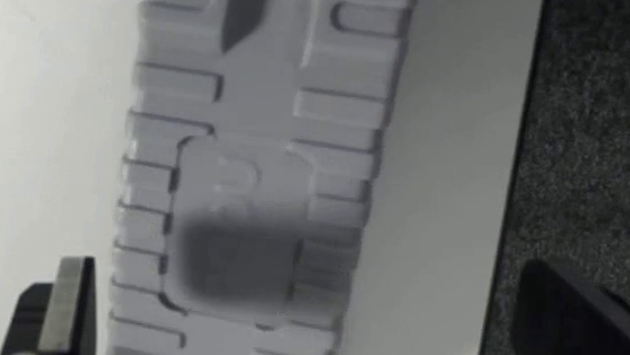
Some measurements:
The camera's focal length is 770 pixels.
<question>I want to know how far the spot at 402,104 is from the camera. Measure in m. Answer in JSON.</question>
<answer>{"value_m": 0.210}</answer>
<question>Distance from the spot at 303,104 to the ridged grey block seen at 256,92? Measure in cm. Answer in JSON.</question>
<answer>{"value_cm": 1.0}</answer>
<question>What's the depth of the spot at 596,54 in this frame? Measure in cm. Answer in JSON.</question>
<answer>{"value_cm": 93.2}</answer>
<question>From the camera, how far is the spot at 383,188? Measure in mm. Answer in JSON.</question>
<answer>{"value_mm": 217}</answer>
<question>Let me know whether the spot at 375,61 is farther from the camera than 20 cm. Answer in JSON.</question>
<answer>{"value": false}</answer>
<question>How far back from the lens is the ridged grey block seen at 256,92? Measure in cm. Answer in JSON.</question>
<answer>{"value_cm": 15.9}</answer>
